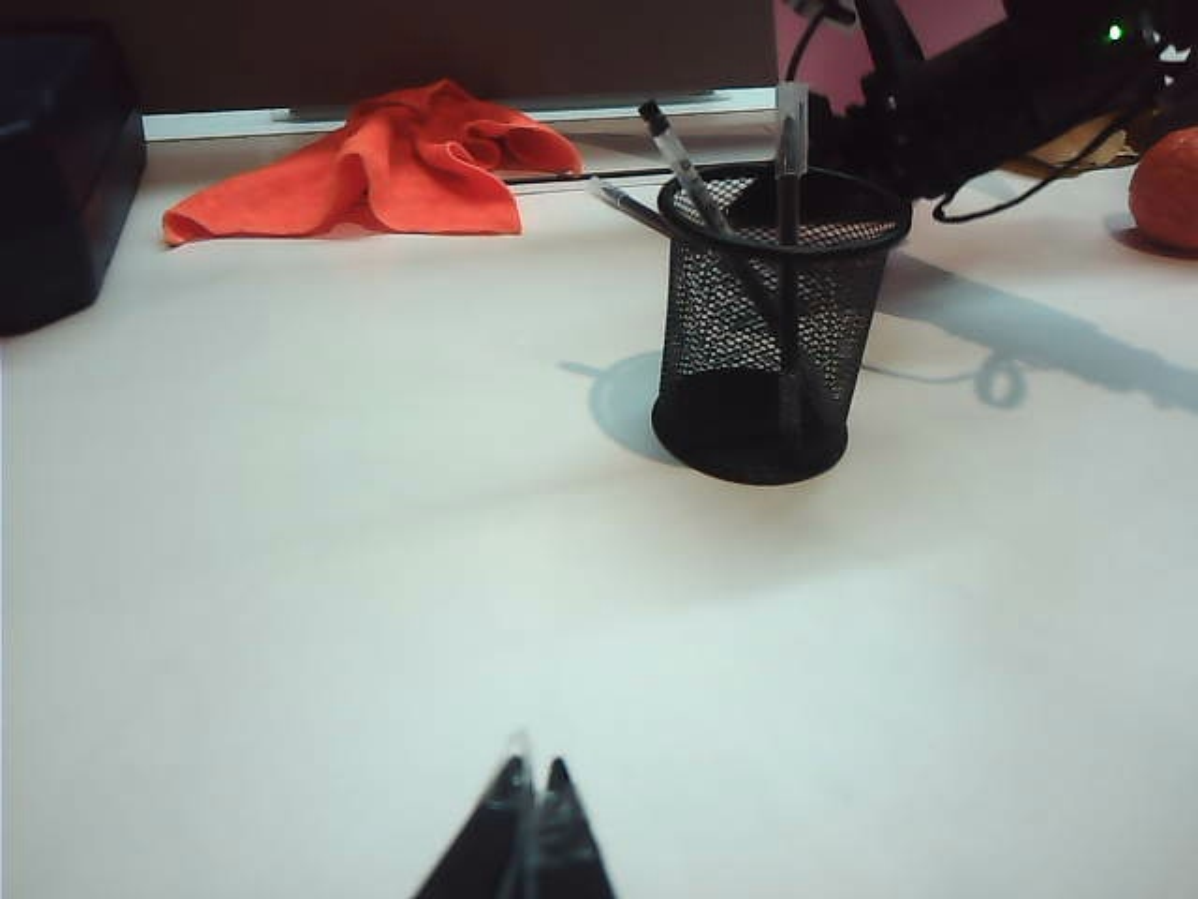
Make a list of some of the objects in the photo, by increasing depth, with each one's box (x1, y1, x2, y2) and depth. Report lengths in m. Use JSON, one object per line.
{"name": "black mesh pen holder", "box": [651, 165, 910, 485], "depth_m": 0.303}
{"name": "pen", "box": [638, 99, 732, 234], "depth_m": 0.306}
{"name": "black box", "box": [0, 28, 146, 335], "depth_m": 0.416}
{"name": "red cloth", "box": [163, 81, 582, 245], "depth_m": 0.574}

